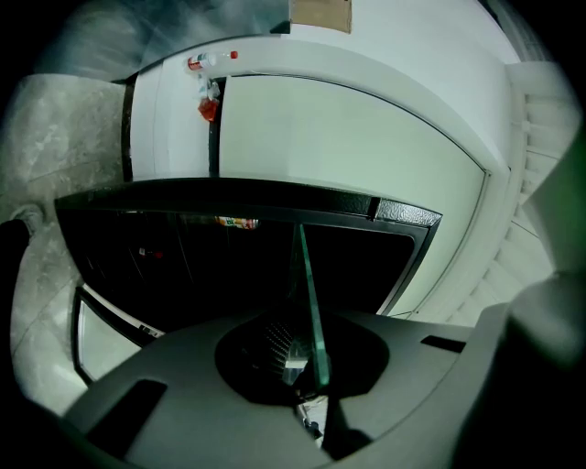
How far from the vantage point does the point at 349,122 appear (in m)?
0.498

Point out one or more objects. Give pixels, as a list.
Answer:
- shelf (311, 294)

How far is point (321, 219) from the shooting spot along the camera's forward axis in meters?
0.121

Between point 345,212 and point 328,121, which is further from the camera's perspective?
point 328,121

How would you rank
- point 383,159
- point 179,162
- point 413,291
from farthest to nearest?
point 413,291
point 383,159
point 179,162

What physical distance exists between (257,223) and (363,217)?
27.2 cm

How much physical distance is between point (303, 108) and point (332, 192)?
0.621m

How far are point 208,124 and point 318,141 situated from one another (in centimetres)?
56.5

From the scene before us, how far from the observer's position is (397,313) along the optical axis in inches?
46.94

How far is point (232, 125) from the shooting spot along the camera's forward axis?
49.5 centimetres

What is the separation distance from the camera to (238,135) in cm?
51.6

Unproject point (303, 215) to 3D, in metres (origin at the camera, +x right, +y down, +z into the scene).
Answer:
(0.008, -0.016, 0.121)

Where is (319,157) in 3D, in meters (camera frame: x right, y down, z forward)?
(0.112, -0.343, 0.570)

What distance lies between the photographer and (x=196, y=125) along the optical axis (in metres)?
0.475

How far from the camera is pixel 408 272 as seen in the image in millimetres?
153

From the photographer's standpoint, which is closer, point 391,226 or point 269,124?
point 391,226

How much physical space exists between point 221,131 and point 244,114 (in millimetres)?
134

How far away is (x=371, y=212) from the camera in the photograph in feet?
0.385
